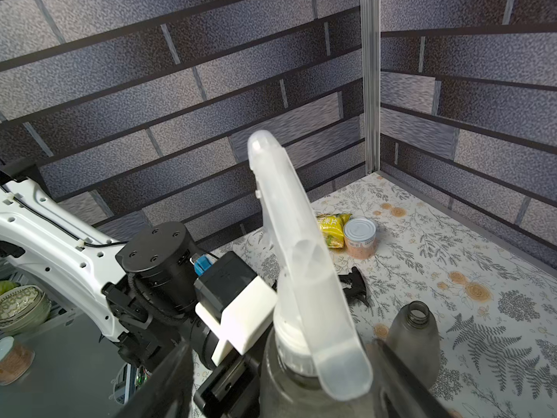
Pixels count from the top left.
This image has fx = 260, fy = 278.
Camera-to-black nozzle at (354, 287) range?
54.5 cm.
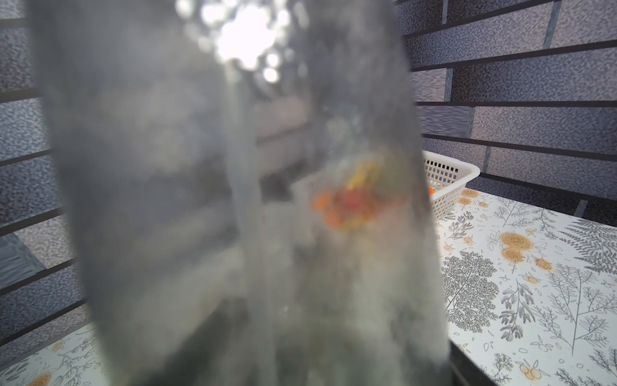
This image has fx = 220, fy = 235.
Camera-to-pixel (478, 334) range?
29.3 cm.
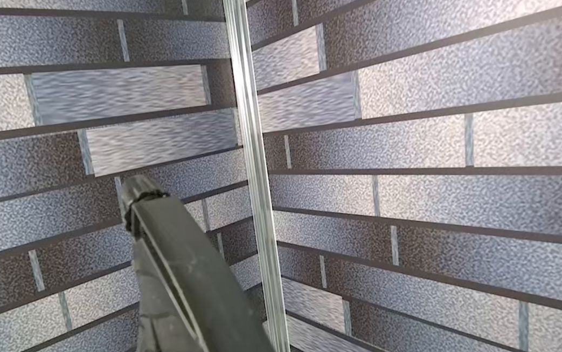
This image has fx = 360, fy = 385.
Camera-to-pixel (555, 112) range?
51.9 cm.
